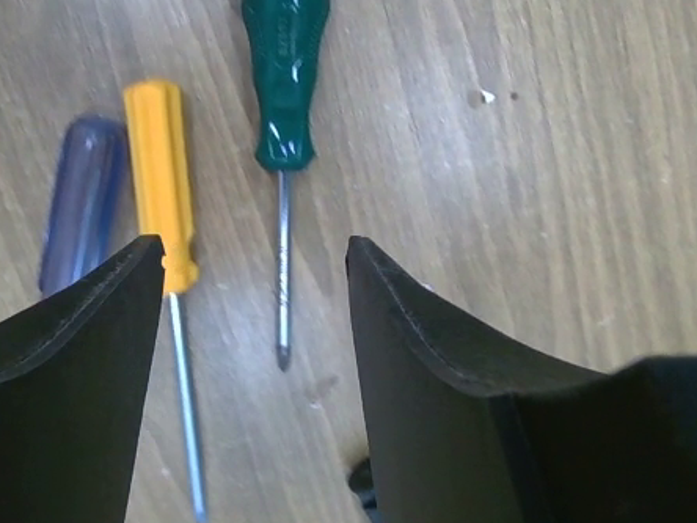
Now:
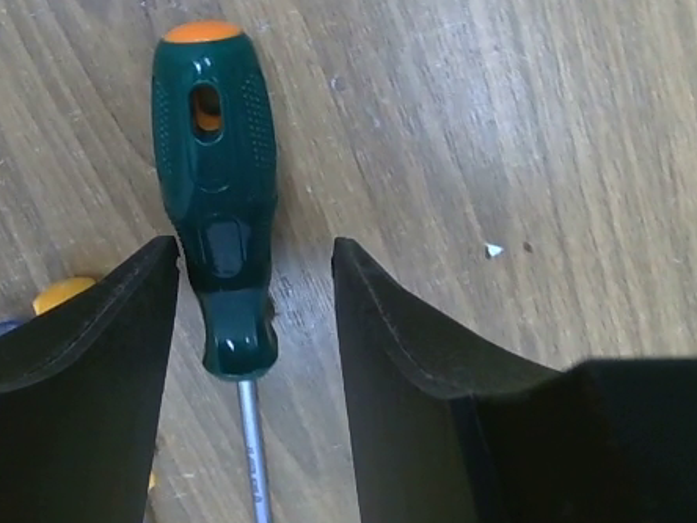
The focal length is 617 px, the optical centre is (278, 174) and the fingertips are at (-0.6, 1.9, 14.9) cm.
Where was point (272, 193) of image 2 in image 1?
[325, 9]
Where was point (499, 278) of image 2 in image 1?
[491, 122]
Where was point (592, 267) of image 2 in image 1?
[564, 120]
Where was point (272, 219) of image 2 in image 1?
[321, 36]
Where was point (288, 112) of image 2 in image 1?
out of view
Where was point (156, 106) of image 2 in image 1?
out of view
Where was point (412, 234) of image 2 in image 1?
[424, 77]
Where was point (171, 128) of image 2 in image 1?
out of view
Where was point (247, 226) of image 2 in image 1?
[306, 28]
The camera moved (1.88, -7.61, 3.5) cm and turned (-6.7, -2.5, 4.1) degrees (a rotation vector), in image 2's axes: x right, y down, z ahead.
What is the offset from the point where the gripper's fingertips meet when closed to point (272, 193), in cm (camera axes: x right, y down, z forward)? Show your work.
In image 1: (325, 9)
Lens distortion: small
With the camera's turn undone = (325, 9) rotated by (6.7, 2.5, -4.1) degrees = (339, -76)
Disparity in y = -76 − 193 = -269 px
Pixels from centre = -76 − 174 = -250 px
Depth = (focal length × move down − pixels from centre × move ahead) ÷ disparity = (617 × (-7.61) − (-250) × 3.5) ÷ (-269) = (-4695.37 − (-875)) ÷ (-269) = -3820.37 ÷ (-269) = 14.2 cm
Right of the camera = (x − centre x) × depth ÷ focal length = (272 − 278) × 14.2 ÷ 617 = -0.1 cm
Down from the camera = (y − centre y) × depth ÷ focal length = (193 − 174) × 14.2 ÷ 617 = 0.4 cm
From the fingertips = (right, down, depth) − fingertips = (-0.1, 0.4, 14.2) − (-0.6, 1.9, 14.9) = (0.5, -1.5, -0.7) cm
Between the fingers? maybe
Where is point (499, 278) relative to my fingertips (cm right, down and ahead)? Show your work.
In image 1: (491, 122)
Lens distortion: small
With the camera's turn undone = (491, 122) rotated by (6.7, 2.5, -4.1) degrees = (519, 30)
Disparity in y = 30 − 278 = -248 px
Pixels from centre = 30 − 174 = -144 px
Depth = (focal length × move down − pixels from centre × move ahead) ÷ disparity = (617 × (-7.61) − (-144) × 3.5) ÷ (-248) = (-4695.37 − (-504)) ÷ (-248) = -4191.37 ÷ (-248) = 16.9 cm
Right of the camera = (x − centre x) × depth ÷ focal length = (499 − 278) × 16.9 ÷ 617 = 6.1 cm
Down from the camera = (y − centre y) × depth ÷ focal length = (278 − 174) × 16.9 ÷ 617 = 2.8 cm
From the fingertips = (right, down, depth) − fingertips = (6.1, 2.8, 16.9) − (-0.6, 1.9, 14.9) = (6.7, 0.9, 2.0) cm
Between the fingers? no
